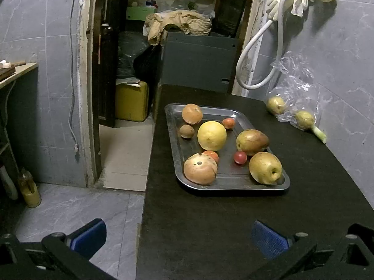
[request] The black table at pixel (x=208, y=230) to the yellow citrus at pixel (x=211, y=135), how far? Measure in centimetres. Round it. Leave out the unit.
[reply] 18
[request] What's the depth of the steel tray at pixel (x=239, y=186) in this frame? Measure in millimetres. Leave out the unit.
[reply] 346
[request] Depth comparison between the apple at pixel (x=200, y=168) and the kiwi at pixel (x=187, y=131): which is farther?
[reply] kiwi
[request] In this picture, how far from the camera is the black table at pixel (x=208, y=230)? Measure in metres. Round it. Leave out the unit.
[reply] 0.29
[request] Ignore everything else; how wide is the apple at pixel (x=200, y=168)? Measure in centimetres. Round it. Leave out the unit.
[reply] 5
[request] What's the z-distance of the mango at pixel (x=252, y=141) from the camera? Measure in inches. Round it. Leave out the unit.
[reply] 16
